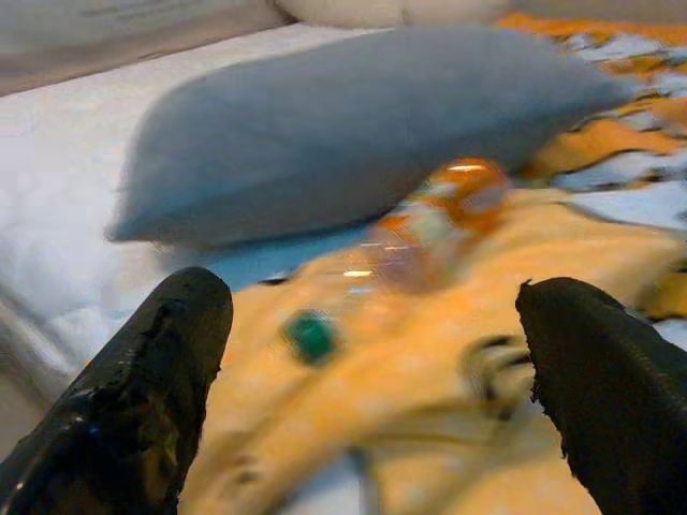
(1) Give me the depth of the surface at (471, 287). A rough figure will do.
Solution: 27 centimetres.
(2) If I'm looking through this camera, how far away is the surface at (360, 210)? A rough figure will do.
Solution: 41 centimetres.
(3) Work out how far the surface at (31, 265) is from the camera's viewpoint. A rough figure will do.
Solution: 49 centimetres.
